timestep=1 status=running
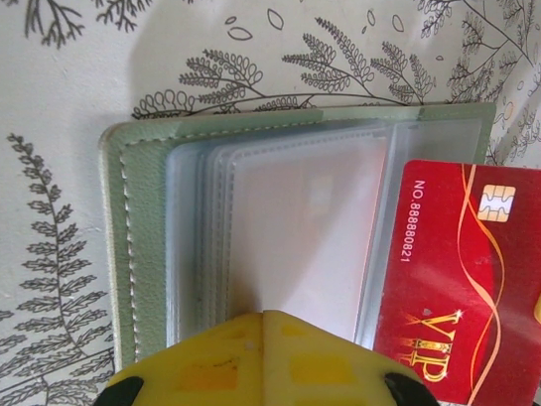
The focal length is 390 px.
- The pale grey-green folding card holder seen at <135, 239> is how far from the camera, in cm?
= 7.4
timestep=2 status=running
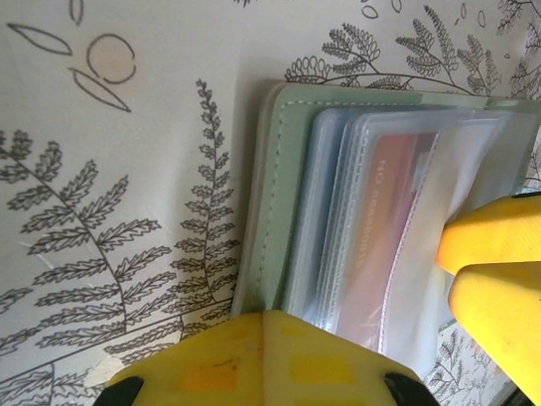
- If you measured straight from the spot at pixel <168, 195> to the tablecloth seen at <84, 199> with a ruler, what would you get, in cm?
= 1.5
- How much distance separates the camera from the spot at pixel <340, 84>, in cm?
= 9.1
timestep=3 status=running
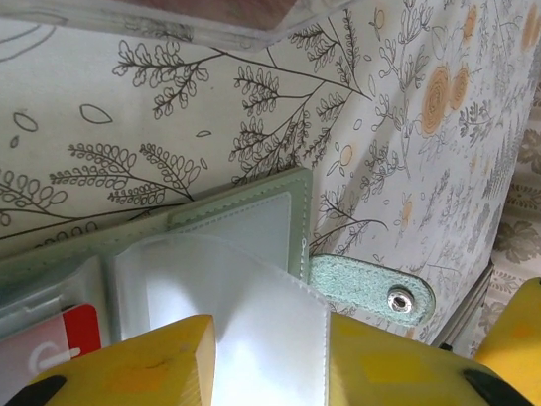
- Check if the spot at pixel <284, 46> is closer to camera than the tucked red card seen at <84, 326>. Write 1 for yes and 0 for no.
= 0
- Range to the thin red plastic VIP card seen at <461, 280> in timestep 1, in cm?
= 12.1
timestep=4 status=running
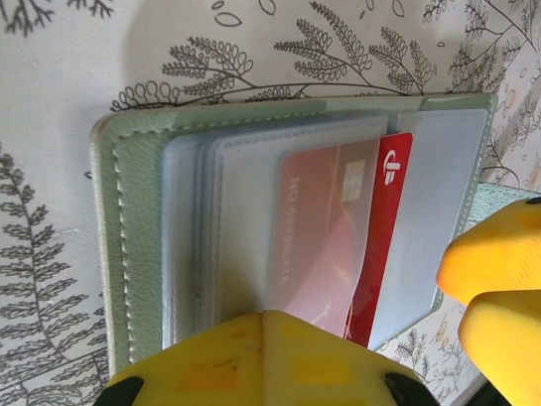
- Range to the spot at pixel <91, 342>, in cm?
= 8.0
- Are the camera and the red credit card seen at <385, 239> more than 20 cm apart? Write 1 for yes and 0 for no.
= 0
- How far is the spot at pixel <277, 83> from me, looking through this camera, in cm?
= 8.9
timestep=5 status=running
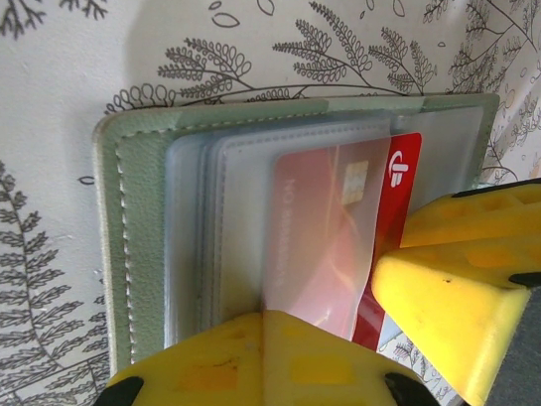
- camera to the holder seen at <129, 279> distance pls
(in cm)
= 7.6
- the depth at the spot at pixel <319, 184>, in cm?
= 9.2
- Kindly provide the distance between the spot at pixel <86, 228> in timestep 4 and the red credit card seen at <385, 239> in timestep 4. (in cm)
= 8.7
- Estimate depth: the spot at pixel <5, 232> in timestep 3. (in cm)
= 7.0
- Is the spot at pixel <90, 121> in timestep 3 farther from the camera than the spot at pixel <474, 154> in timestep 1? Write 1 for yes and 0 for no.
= 0
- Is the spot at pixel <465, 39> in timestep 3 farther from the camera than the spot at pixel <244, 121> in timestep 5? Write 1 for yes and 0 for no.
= 1
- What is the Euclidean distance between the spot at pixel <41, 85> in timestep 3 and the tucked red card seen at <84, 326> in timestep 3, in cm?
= 4.7
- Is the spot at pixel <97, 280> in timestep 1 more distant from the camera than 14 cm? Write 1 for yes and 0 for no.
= 0
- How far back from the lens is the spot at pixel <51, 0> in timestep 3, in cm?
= 6.5
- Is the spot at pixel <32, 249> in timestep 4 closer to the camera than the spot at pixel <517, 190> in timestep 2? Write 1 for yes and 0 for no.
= 1
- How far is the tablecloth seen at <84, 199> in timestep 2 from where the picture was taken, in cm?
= 6.1
